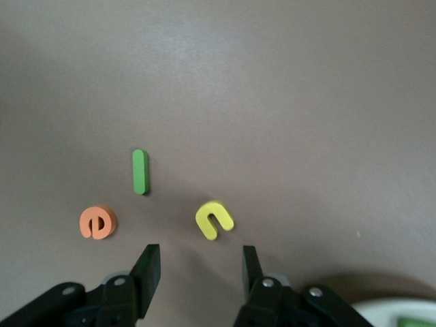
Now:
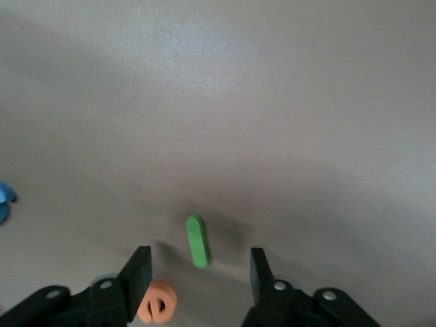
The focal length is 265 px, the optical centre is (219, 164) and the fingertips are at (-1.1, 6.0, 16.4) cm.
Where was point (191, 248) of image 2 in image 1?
[133, 176]
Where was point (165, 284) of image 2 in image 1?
[109, 207]
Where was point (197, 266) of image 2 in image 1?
[136, 192]
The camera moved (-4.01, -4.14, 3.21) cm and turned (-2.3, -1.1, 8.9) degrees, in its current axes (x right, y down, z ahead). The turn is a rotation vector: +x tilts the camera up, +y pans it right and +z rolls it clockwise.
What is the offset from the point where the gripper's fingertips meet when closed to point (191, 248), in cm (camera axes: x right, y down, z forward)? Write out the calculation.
In image 1: (133, 176)
Lens distortion: small
Corrected for the turn = (133, 176) rotated by (2.3, 1.1, -8.9) degrees = (141, 178)
Parallax in y = 178 - 248 = -70 px
Pixels from centre = 178 - 164 = 14 px
Depth = (focal length · move down - pixels from centre · move ahead) / parallax = (265 · (-4.14) - 14 · 3.21) / (-70) = (-1097.1 - 44.94) / (-70) = -1142.04 / (-70) = 16.3 cm
Right of the camera = (x - centre x) · depth / focal length = (191 - 219) · 16.3 / 265 = -1.7 cm
Down from the camera = (y - centre y) · depth / focal length = (248 - 164) · 16.3 / 265 = 5.2 cm
Offset = (right, down, depth) - fingertips = (-1.7, 5.2, 16.3) - (-1.1, 6.0, 16.4) = (-0.6, -0.8, -0.1) cm
Between the fingers? yes
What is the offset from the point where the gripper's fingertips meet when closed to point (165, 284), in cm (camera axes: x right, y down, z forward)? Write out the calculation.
In image 1: (109, 207)
Lens distortion: small
Corrected for the turn = (109, 207) rotated by (2.3, 1.1, -8.9) degrees = (123, 212)
Parallax in y = 212 - 284 = -72 px
Pixels from centre = 212 - 164 = 48 px
Depth = (focal length · move down - pixels from centre · move ahead) / parallax = (265 · (-4.14) - 48 · 3.21) / (-72) = (-1097.1 - 154.08) / (-72) = -1251.18 / (-72) = 17.4 cm
Right of the camera = (x - centre x) · depth / focal length = (165 - 219) · 17.4 / 265 = -3.5 cm
Down from the camera = (y - centre y) · depth / focal length = (284 - 164) · 17.4 / 265 = 7.9 cm
Offset = (right, down, depth) - fingertips = (-3.5, 7.9, 17.4) - (-1.1, 6.0, 16.4) = (-2.4, 1.9, 1.0) cm
Between the fingers? no
